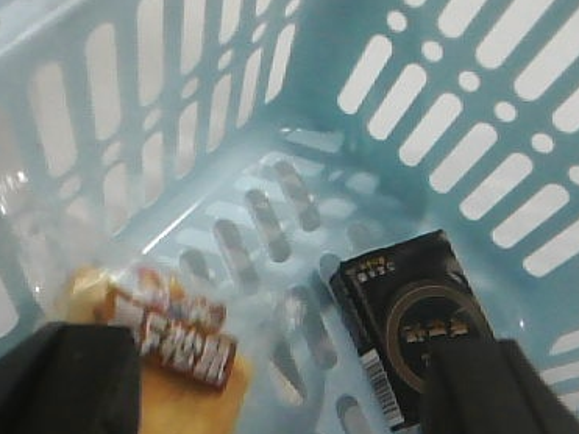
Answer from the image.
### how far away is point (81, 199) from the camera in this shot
271 millimeters

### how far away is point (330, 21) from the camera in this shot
323 millimeters

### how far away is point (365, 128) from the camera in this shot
367 millimeters

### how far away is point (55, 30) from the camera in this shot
193 millimeters

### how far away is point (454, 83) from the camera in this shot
314 millimeters

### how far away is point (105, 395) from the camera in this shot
99 millimeters

